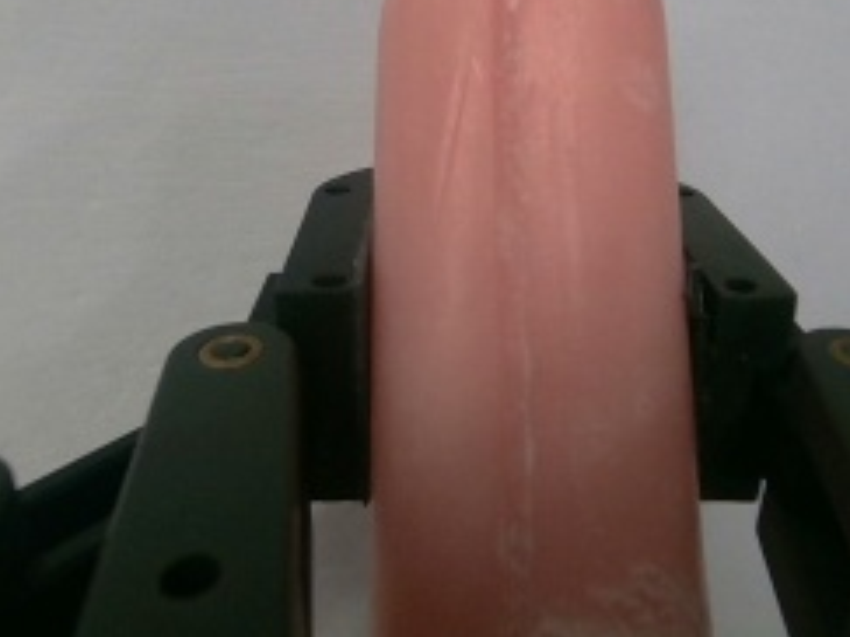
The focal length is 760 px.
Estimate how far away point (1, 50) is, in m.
0.12
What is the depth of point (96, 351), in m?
0.12
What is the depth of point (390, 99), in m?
0.08
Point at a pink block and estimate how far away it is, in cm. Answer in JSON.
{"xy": [533, 439], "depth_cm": 7.1}
